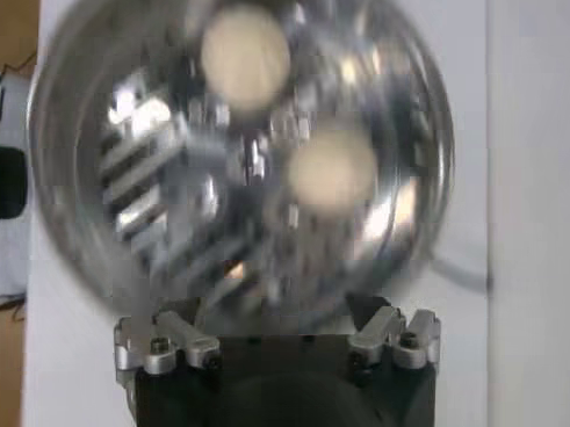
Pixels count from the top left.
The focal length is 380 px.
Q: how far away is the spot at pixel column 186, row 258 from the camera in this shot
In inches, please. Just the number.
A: 13
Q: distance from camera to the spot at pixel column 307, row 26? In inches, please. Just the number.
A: 14
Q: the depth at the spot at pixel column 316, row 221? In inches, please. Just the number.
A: 13
